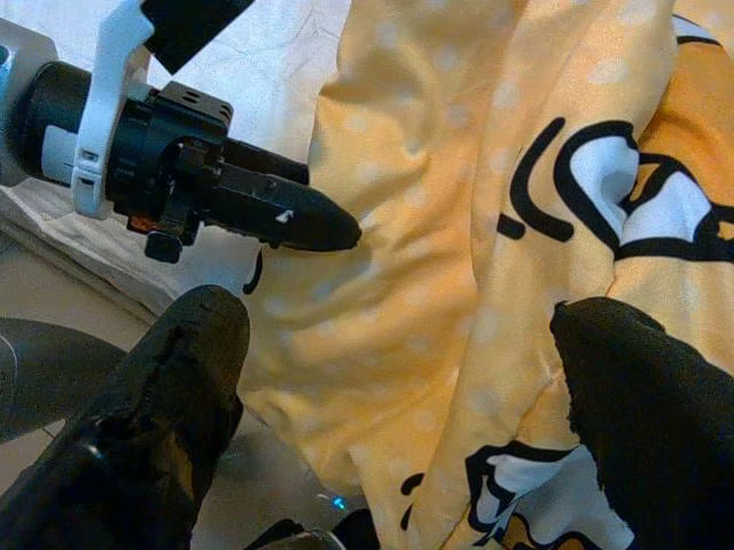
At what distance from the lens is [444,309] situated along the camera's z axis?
0.690ft

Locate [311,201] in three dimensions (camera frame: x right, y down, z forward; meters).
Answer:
(-0.022, -0.029, 0.190)

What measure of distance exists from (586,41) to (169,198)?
0.511 feet

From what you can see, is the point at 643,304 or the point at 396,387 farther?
the point at 396,387

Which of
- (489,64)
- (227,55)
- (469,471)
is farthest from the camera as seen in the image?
(227,55)

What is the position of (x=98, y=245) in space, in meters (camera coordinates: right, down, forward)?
(-0.196, -0.019, 0.338)

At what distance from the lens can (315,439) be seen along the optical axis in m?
0.284

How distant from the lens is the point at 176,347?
0.244 ft

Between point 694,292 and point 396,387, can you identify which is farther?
point 396,387

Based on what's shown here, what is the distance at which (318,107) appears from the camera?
0.772 ft

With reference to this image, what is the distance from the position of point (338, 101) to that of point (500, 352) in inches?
5.93

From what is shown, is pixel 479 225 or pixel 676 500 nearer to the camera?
pixel 676 500

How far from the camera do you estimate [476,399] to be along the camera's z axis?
155 mm

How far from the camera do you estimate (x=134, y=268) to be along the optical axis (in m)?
0.329

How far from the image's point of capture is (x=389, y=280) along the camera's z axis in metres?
0.223

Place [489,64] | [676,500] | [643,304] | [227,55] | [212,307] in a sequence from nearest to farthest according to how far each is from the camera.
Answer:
[676,500] → [212,307] → [643,304] → [489,64] → [227,55]

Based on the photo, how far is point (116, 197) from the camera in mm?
173

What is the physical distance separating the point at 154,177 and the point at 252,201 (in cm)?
3.6

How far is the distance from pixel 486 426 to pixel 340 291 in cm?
10.3

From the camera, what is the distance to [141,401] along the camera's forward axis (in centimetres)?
6.2

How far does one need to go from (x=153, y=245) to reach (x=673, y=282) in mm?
179

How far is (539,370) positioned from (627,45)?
0.344 ft

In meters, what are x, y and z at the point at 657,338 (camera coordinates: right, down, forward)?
(0.048, 0.011, 0.076)
